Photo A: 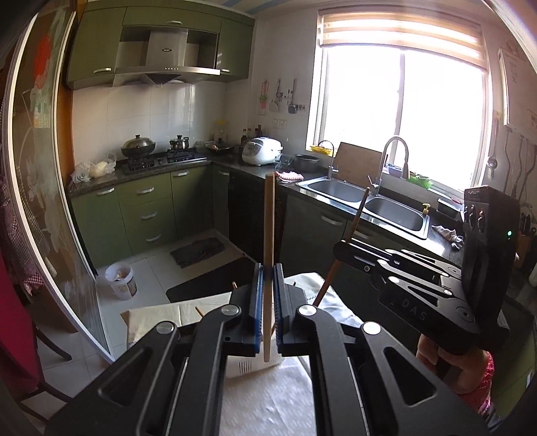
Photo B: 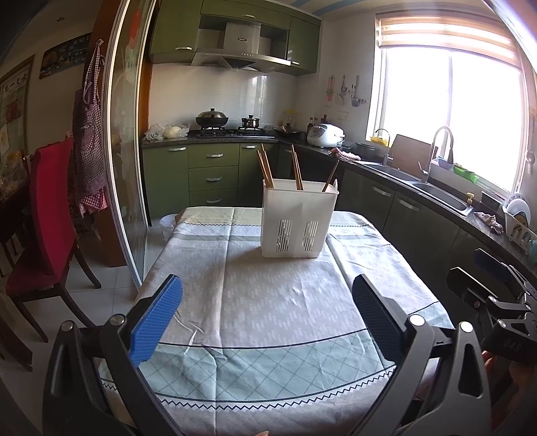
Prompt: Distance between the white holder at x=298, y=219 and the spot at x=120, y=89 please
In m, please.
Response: about 1.106 metres

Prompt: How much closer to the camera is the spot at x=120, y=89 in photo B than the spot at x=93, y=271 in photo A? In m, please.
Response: 0.537 metres

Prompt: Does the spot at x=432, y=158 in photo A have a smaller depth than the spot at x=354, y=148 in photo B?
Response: yes

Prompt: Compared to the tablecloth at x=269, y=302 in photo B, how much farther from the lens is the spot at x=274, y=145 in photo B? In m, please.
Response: about 1.565 metres

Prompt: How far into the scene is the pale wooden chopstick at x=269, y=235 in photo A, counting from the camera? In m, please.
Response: about 0.134 metres

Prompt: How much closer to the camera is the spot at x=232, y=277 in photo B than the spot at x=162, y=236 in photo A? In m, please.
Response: 1.305 metres

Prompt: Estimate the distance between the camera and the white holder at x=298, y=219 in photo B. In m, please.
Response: about 0.398 metres

